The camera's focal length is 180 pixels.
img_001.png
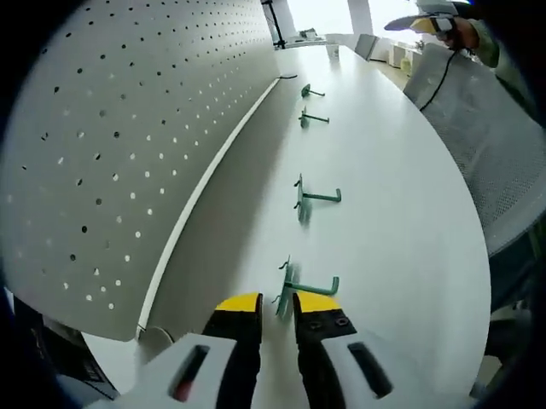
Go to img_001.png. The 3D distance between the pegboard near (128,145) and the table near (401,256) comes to 9.9 inches.
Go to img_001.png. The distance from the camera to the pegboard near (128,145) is 4.4 inches.
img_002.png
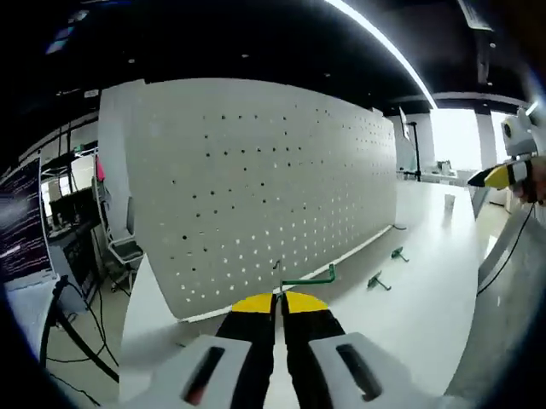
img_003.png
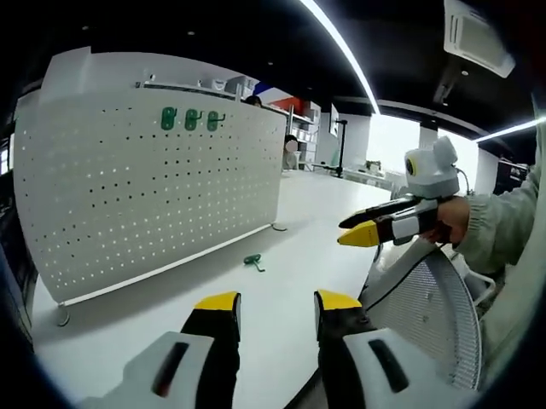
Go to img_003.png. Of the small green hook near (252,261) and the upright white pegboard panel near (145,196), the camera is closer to the upright white pegboard panel.
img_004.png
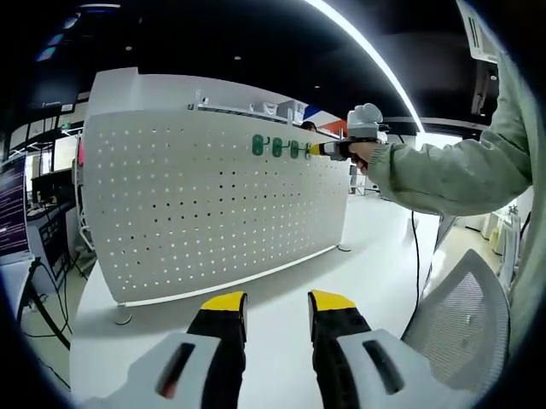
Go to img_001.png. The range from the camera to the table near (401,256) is 4.8 inches.
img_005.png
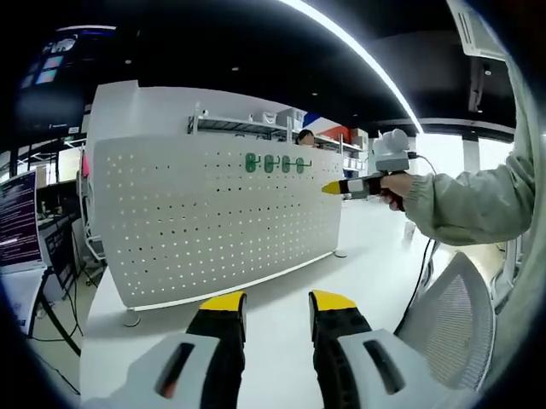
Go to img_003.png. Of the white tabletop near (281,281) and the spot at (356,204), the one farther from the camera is the spot at (356,204).
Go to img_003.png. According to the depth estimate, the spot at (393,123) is 167.8 inches from the camera.
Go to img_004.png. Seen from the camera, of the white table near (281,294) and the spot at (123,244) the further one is the white table near (281,294).
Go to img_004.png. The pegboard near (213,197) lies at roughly 12.9 inches from the camera.
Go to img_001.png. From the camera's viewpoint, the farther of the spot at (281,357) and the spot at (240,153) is the spot at (240,153).
